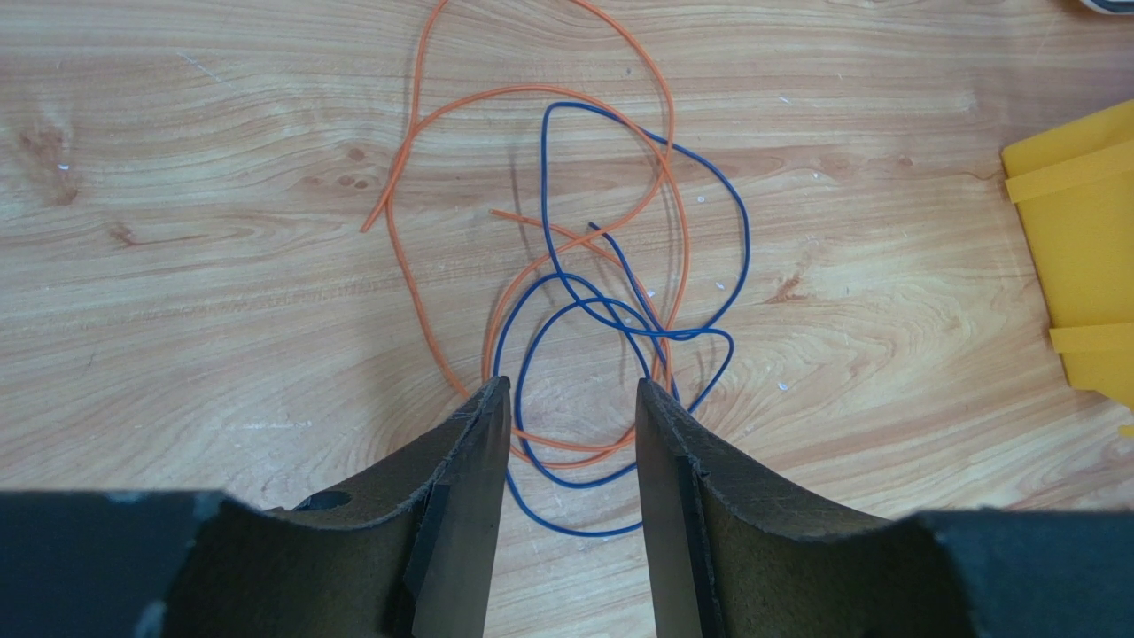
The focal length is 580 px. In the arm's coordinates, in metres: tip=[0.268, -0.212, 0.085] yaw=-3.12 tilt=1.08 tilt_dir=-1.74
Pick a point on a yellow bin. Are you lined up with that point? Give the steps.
Yellow bin: pixel (1068, 167)
Where the gripper would land, going straight down: (506, 405)
Gap right in the image ≈ 0.283 m
Gap up in the image ≈ 0.127 m
Image right, in the arm's axes = (cos(yaw), sin(yaw)) = (cos(-3.12), sin(-3.12)) = (-1.000, -0.022)
Image up, in the arm's axes = (-sin(yaw), cos(yaw)) = (0.022, -1.000)
Move = gap right · image right + gap up · image up = 0.283 · (-1.000, -0.022) + 0.127 · (0.022, -1.000) = (-0.280, -0.133) m
Goal = tip + move = (0.268, -0.212) + (-0.280, -0.133) = (-0.012, -0.345) m
Length of the move = √((-0.280)² + (-0.133)²) = 0.310 m
Lined up (within 0.02 m)? 0.310 ≥ 0.02, so no
